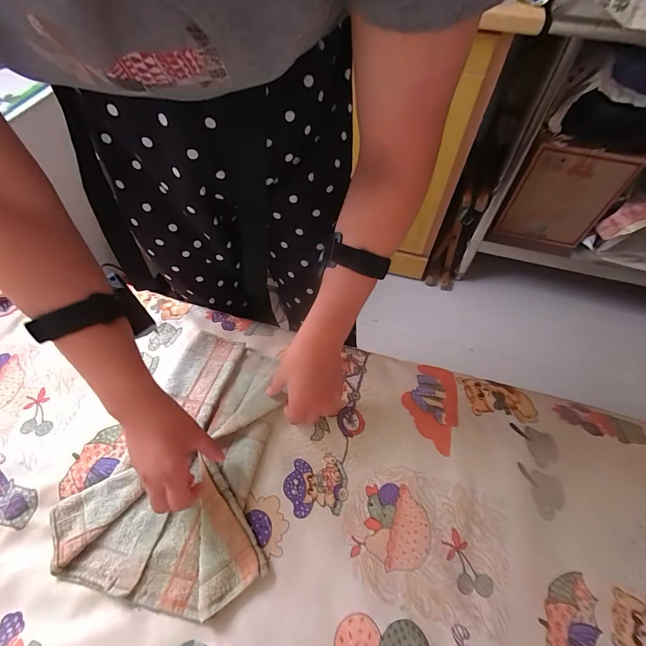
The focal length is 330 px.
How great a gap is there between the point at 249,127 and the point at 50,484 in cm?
45.4

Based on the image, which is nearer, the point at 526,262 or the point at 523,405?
the point at 523,405

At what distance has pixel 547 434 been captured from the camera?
16.54 inches

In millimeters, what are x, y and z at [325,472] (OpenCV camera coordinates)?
(5, 185, 396)

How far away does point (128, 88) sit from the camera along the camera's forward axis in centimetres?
21.6

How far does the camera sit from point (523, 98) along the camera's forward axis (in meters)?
1.061

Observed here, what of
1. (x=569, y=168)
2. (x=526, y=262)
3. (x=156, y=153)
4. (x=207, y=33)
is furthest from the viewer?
(x=526, y=262)

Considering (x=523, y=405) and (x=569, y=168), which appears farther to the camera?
(x=569, y=168)

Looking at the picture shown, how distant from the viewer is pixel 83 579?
336 mm

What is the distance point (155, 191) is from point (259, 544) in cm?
42.6

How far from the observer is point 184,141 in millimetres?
327

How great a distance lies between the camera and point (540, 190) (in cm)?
102.4

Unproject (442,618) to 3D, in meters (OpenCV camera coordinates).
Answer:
(0.123, 0.303, 0.318)

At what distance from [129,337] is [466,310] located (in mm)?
1188

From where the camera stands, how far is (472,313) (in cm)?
125.2

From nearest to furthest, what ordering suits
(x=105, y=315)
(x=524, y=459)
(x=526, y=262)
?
(x=105, y=315)
(x=524, y=459)
(x=526, y=262)

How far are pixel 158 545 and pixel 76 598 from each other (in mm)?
88

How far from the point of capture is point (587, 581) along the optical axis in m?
0.331

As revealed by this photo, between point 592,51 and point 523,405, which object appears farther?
point 592,51

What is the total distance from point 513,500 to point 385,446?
0.157 metres

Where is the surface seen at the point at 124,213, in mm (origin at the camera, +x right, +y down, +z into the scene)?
(-249, -136, 435)

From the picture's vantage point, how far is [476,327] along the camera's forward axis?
124.1 centimetres

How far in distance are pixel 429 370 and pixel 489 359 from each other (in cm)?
83.4
